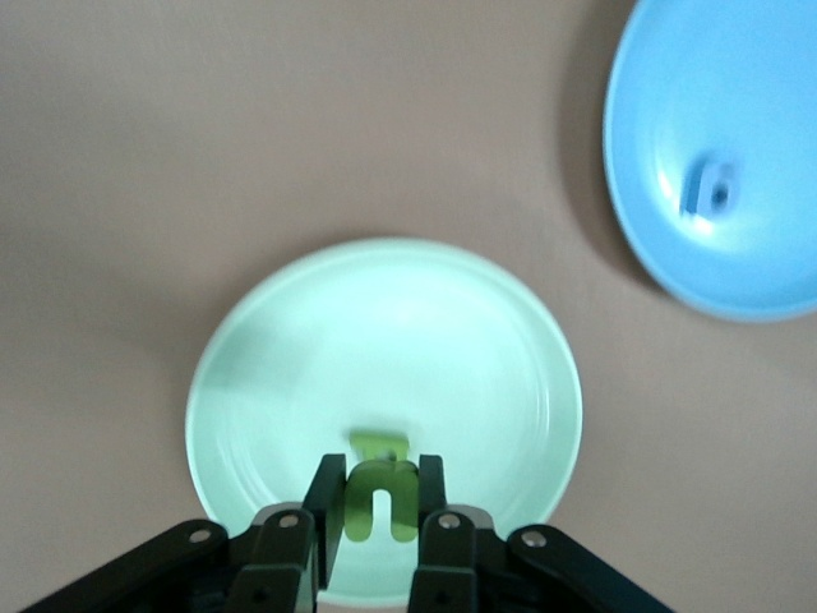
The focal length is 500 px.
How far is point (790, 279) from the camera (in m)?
0.256
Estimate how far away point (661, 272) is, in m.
0.252
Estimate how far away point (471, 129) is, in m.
0.242
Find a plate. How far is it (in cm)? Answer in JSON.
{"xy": [406, 337], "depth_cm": 25.5}
